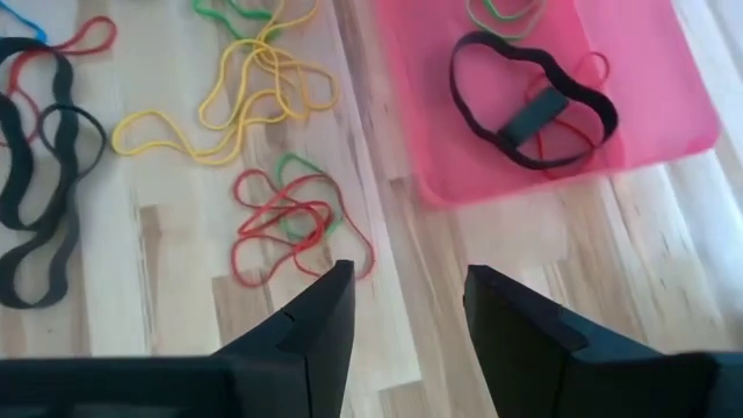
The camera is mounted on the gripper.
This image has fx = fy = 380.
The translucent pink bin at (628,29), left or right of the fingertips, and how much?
right: 19.4 cm

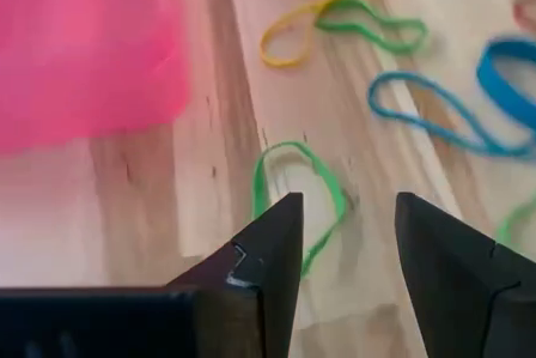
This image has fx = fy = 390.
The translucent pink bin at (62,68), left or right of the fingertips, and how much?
left: 16.6 cm

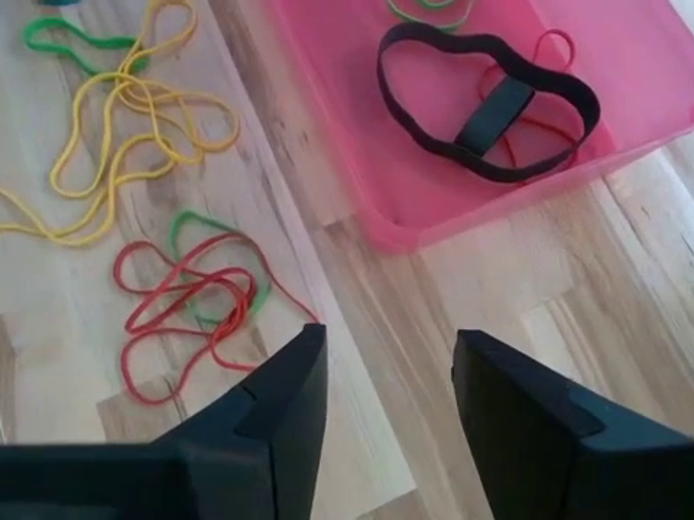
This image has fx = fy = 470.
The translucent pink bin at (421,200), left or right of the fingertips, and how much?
right: 2.8 cm

